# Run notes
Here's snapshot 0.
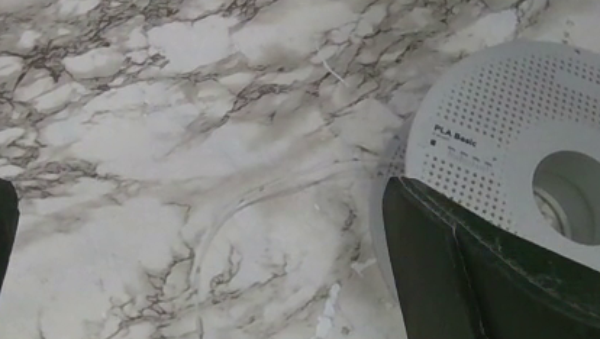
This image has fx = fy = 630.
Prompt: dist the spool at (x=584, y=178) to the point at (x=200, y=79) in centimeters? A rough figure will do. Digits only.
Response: 24

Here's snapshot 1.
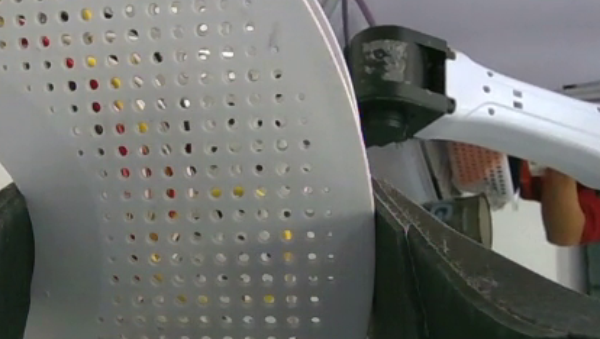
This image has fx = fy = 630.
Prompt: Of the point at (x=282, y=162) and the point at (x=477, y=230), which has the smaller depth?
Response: point at (x=282, y=162)

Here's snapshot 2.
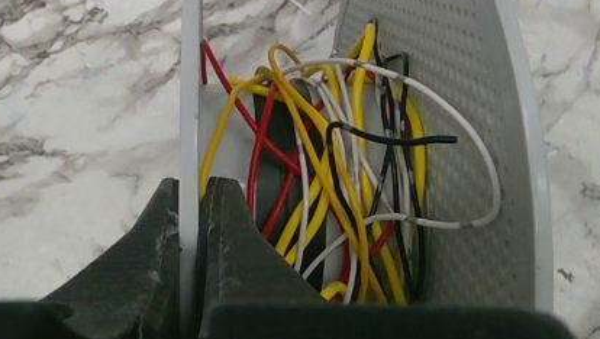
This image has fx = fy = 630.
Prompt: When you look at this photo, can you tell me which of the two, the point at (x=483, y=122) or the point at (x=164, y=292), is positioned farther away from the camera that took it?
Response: point at (x=483, y=122)

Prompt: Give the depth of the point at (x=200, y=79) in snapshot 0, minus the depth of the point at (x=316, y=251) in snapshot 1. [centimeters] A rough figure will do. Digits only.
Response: 29

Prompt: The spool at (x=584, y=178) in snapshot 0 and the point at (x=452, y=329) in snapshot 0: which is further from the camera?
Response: spool at (x=584, y=178) in snapshot 0

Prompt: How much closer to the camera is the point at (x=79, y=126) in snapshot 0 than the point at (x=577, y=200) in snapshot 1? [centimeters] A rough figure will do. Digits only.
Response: 103

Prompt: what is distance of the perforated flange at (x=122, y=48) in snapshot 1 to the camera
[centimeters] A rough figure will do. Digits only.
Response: 12

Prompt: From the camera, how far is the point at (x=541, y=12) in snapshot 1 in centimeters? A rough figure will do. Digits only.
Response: 77

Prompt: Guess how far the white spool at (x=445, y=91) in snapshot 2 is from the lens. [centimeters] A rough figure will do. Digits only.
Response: 16

